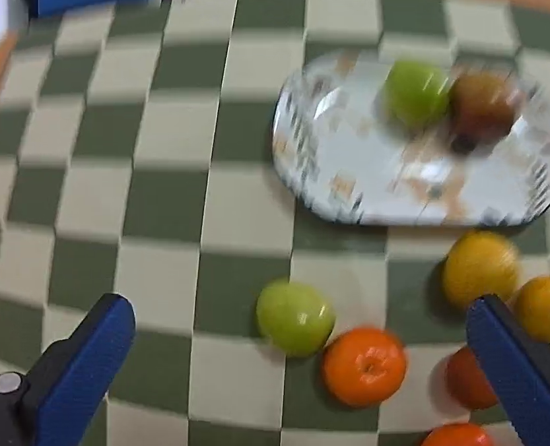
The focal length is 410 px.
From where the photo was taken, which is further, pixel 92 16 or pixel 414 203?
pixel 92 16

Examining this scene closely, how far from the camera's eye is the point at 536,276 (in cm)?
31.0

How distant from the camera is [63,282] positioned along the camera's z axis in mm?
358

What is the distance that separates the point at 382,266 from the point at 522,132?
0.19m

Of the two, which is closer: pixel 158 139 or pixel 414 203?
pixel 414 203

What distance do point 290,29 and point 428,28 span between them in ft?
0.50

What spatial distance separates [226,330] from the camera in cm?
33.3

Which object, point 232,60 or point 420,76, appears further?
point 232,60

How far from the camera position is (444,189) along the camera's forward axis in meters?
0.33

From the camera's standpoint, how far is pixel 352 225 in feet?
1.12

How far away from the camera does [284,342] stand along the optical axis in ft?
0.94

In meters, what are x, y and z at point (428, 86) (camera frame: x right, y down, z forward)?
(0.126, -0.110, 0.300)

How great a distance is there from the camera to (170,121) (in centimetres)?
38.3

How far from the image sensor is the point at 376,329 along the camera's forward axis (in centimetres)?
29.3

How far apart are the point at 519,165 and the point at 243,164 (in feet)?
0.85

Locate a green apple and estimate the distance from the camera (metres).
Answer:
[418,92], 0.301 metres

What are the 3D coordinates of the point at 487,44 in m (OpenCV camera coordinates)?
(0.232, -0.190, 0.365)

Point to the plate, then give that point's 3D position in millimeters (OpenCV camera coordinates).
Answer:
(329, 186), at (46, -31, 340)

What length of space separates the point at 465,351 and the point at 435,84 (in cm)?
21.7
